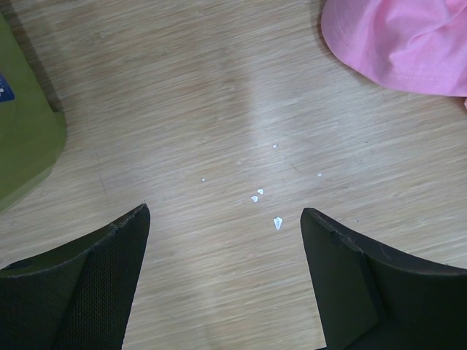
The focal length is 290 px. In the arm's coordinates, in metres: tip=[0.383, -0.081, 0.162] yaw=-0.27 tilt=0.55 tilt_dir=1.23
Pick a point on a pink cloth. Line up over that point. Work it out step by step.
Pink cloth: at (406, 44)
Spot straight below the gripper: (222, 146)
Offset right in the picture ≈ 0.145 m
Offset up in the picture ≈ 0.092 m
Picture right, in the arm's axes = (cos(yaw), sin(yaw)) = (cos(-0.27), sin(-0.27)) = (0.964, -0.267)
Picture up, in the arm's axes = (-sin(yaw), cos(yaw)) = (0.267, 0.964)
Move = offset right * picture right + offset up * picture up = 0.145 * (0.964, -0.267) + 0.092 * (0.267, 0.964) = (0.164, 0.050) m
Goal = tip + move = (0.383, -0.081) + (0.164, 0.050) = (0.547, -0.031) m
Distance to move = sqrt(0.164^2 + 0.050^2) = 0.171 m
Lined up before the move (within 0.02 m)? 0.171 >= 0.02, so no
